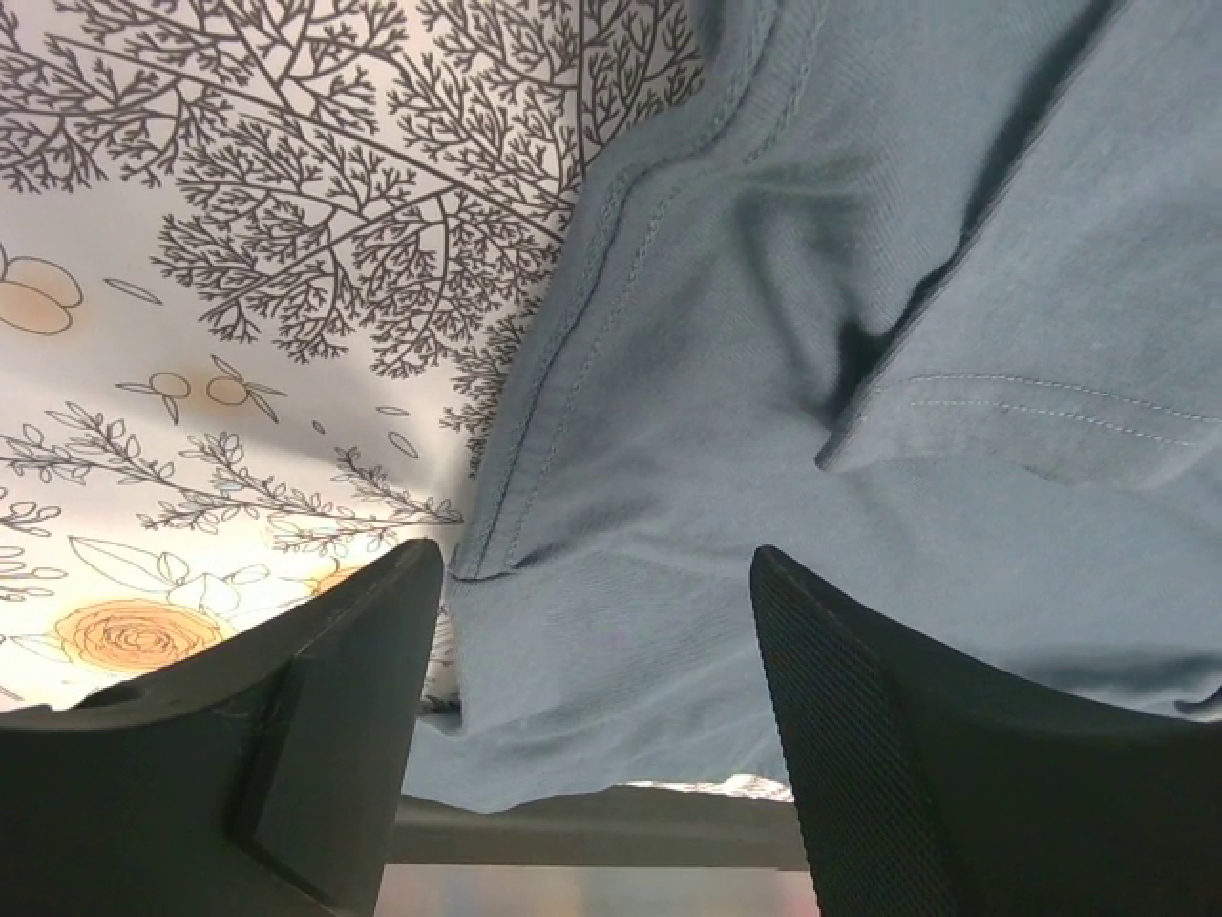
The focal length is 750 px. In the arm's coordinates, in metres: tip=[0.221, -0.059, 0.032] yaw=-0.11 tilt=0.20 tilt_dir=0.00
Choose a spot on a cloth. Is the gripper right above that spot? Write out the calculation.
Cloth: at (909, 256)
Spot straight below the gripper: (574, 492)
Gap right in the picture ~ 0.052 m
Gap up in the picture ~ 0.060 m
Picture right, in the arm's axes = (cos(yaw), sin(yaw)) = (cos(-0.11), sin(-0.11)) = (0.994, -0.110)
Picture up, in the arm's axes = (-sin(yaw), cos(yaw)) = (0.110, 0.994)
Move = gap right * picture right + gap up * picture up = 0.052 * (0.994, -0.110) + 0.060 * (0.110, 0.994) = (0.058, 0.054) m
Target = tip + move = (0.221, -0.059) + (0.058, 0.054) = (0.279, -0.005) m
Distance to move = sqrt(0.058**2 + 0.054**2) = 0.079 m
Lined up (within 0.02 m)? 0.079 >= 0.02, so no
